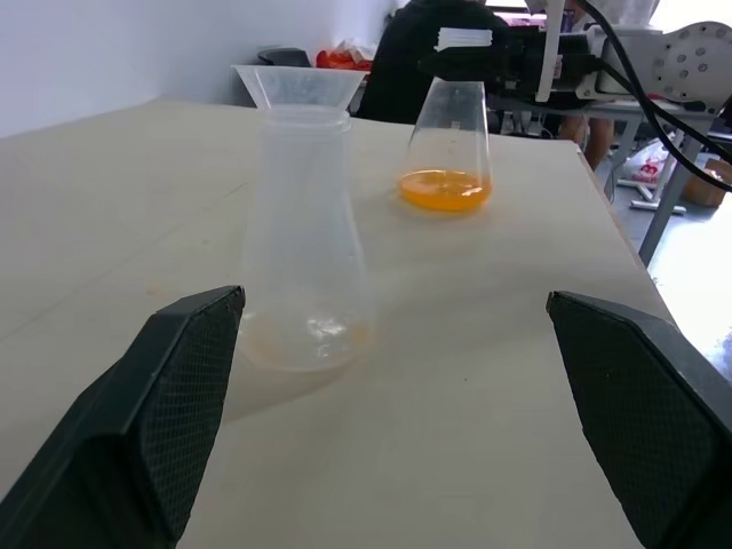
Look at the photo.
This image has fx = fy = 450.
- pixel (610, 40) distance to camera: 30.2 centimeters
- less depth (pixel (292, 402) vs pixel (180, 413)): pixel (180, 413)
- pixel (448, 73) distance to camera: 33.8 centimeters
